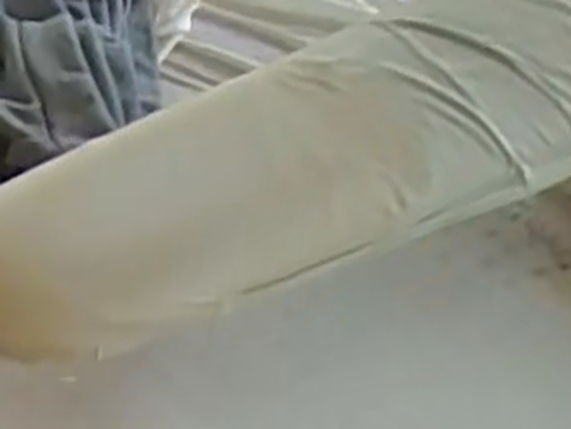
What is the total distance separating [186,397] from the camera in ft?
2.10

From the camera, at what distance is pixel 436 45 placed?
700 mm

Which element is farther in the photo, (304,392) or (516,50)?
(516,50)

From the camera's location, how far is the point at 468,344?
2.270 ft

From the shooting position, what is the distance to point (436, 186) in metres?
0.61

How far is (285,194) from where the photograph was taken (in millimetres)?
613

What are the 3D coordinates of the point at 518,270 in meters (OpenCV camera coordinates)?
(0.164, 0.039, 0.776)

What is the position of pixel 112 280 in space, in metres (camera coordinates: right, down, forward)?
(-0.087, 0.033, 0.555)

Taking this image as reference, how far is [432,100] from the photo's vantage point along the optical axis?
2.155 ft

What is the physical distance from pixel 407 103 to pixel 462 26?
10.5 centimetres

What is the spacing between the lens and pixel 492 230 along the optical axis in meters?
0.79

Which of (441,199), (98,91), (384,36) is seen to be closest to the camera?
(441,199)

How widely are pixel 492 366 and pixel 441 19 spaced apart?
225mm

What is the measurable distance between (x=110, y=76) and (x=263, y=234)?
0.803 ft

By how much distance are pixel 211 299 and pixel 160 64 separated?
41.6 centimetres

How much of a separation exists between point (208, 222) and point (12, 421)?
6.74 inches

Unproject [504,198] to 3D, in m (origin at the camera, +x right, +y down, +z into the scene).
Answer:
(0.128, -0.009, 0.645)

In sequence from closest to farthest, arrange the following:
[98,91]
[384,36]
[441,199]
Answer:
[441,199]
[384,36]
[98,91]

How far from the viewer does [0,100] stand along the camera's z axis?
755 mm

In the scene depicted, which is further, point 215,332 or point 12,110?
point 12,110

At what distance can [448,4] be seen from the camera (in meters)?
0.74

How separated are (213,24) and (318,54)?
1.094 ft

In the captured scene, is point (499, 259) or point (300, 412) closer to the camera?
point (300, 412)
